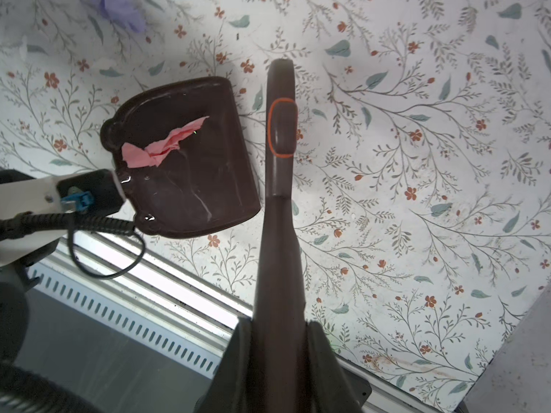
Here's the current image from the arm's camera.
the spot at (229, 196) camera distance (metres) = 0.303
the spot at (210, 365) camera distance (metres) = 0.394
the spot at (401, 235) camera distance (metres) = 0.357
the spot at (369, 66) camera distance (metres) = 0.314
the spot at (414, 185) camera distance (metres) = 0.343
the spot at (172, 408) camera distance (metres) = 0.408
